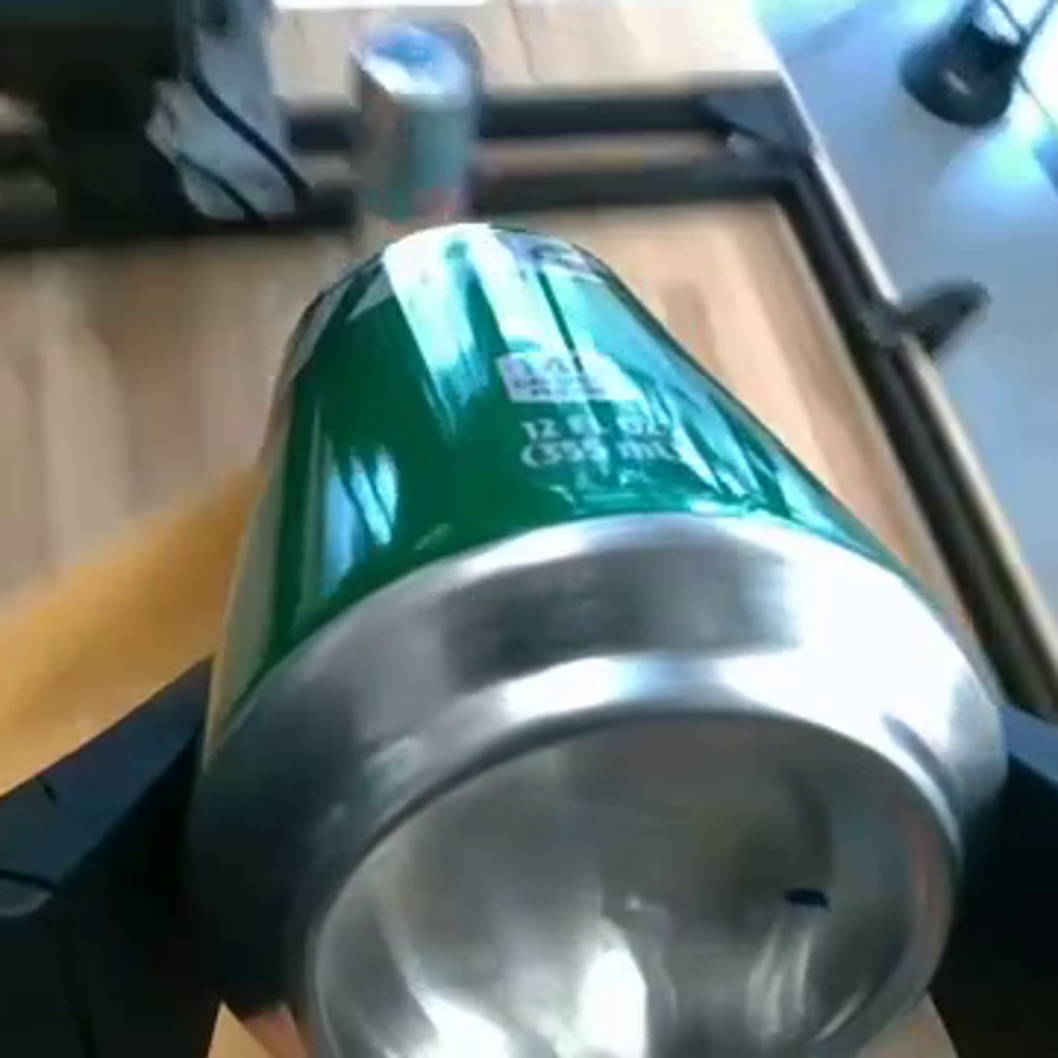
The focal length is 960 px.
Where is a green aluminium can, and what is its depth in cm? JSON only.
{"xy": [603, 718], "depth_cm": 6.4}
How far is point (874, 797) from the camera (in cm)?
6.9
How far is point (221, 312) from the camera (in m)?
0.474
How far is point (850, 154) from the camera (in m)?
1.885
